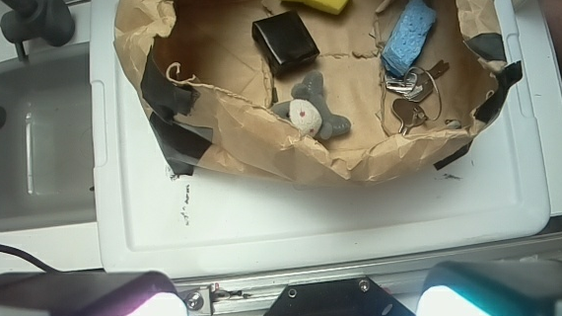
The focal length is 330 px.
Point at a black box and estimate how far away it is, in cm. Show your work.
Pixel: (285, 41)
Edge pixels: (270, 17), (300, 67)
Span in pixels = √((300 − 270)² + (67 − 17)²) = 58 px
True span ≈ 4.9 cm
Depth = focal length × true span ÷ span in pixels = 330 × 4.9 ÷ 58 = 27.9 cm
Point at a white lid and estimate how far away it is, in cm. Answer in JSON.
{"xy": [316, 218], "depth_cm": 28.7}
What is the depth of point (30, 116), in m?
0.321
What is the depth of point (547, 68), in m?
0.292
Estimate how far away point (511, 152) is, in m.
0.287
